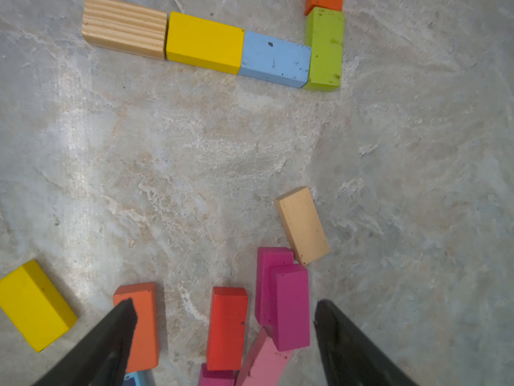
For the TCP to aim directly at the red block, the required in-plane correction is 0.003 meters left and 0.103 meters down.
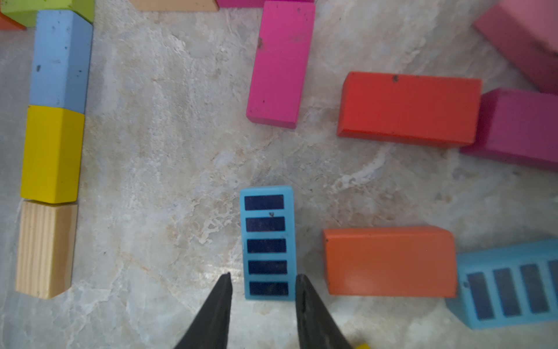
For the TCP to aim directly at the black-striped blue block, the required in-plane correction is 0.001 meters left and 0.011 meters up.
